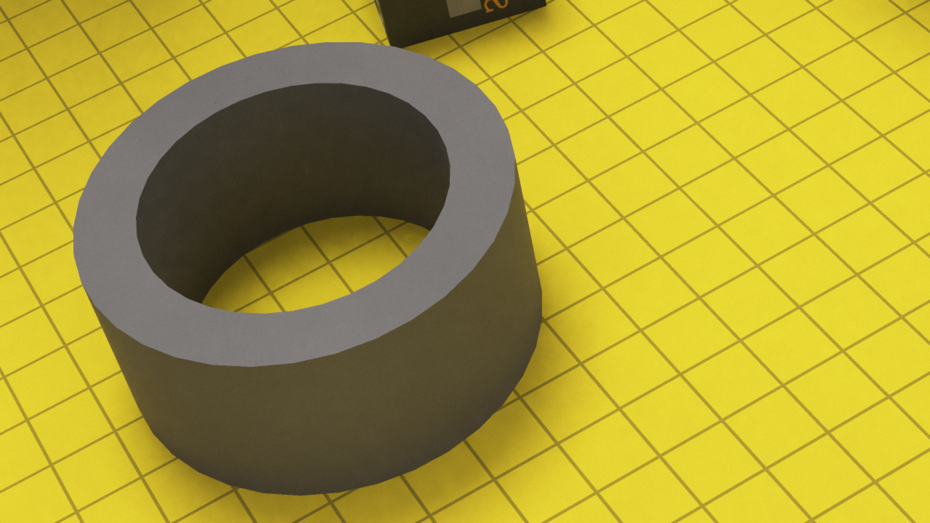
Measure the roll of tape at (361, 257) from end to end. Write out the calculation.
True size ≈ 10.2 cm
Endpoints: (97, 318), (527, 220)
Apparent size = √((527 - 97)² + (318 - 220)²) = 441 px
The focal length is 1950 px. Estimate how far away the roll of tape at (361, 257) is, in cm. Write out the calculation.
Depth = focal length × true size / apparent size = 1950 × 10.2 / 441 = 45.1 cm
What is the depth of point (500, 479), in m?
0.455
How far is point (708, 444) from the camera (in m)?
0.452
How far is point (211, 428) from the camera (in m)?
0.450
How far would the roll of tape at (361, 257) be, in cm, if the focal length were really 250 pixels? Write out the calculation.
Depth = focal length × true size / apparent size = 250 × 10.2 / 441 = 5.8 cm
